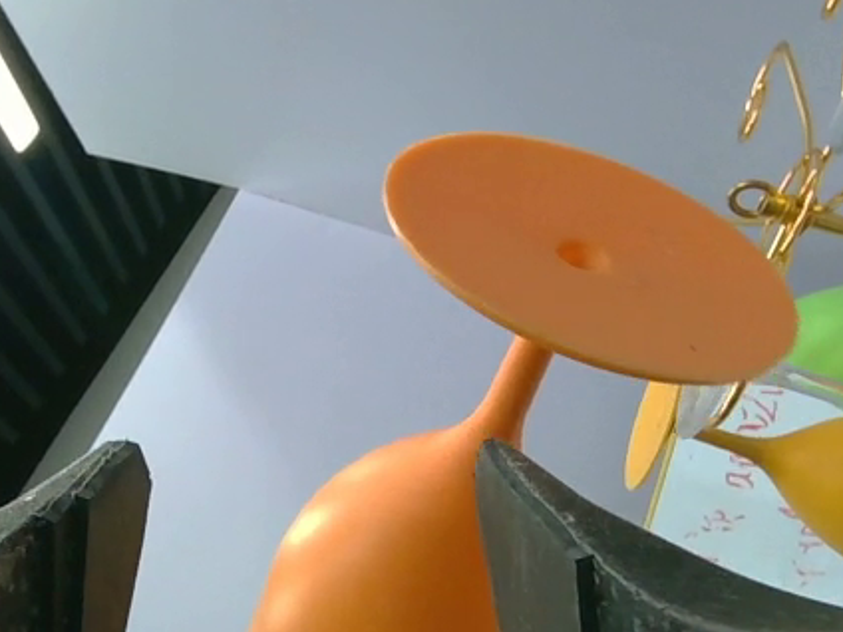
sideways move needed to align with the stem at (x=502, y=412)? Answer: right: 1.6 inches
